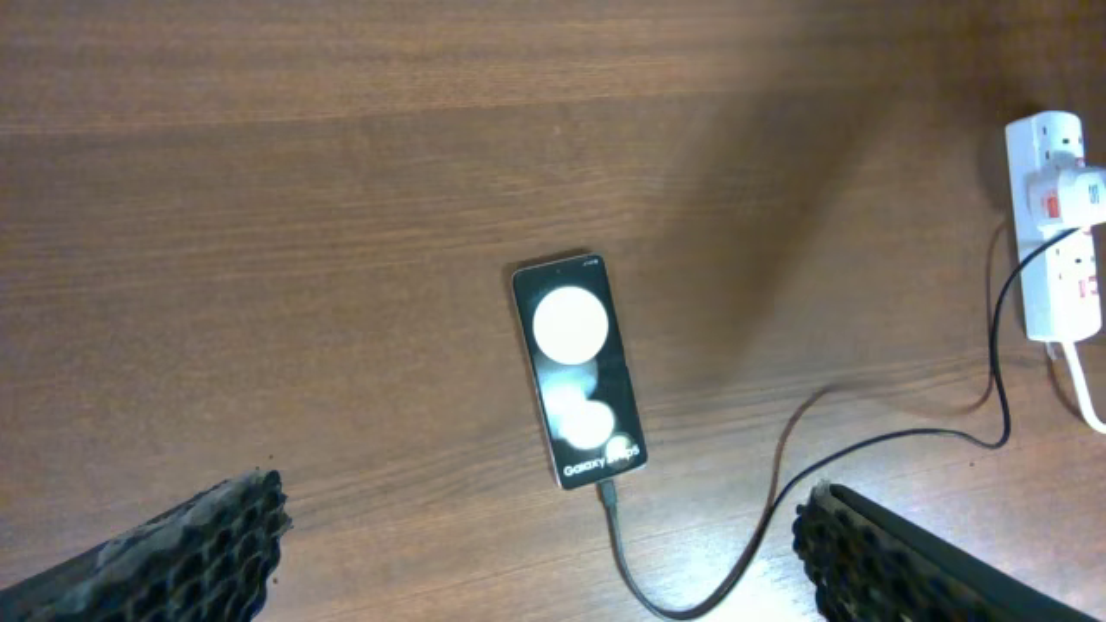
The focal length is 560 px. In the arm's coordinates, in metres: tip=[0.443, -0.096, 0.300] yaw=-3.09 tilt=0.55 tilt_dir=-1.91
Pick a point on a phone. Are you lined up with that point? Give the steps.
Phone: pixel (562, 287)
Spot straight below the gripper: (450, 380)
Offset right in the picture ~ 0.079 m
Offset up in the picture ~ 0.068 m
Picture right, in the arm's axes = (cos(yaw), sin(yaw)) = (cos(-3.09), sin(-3.09)) = (-0.999, -0.052)
Picture up, in the arm's axes = (-sin(yaw), cos(yaw)) = (0.052, -0.999)
Move = offset right * picture right + offset up * picture up = 0.079 * (-0.999, -0.052) + 0.068 * (0.052, -0.999) = (-0.075, -0.072) m
Goal = tip + move = (0.443, -0.096) + (-0.075, -0.072) = (0.368, -0.168) m
Length of the move = sqrt((-0.075)**2 + (-0.072)**2) = 0.104 m
Lined up (within 0.02 m)? 0.104 >= 0.02, so no
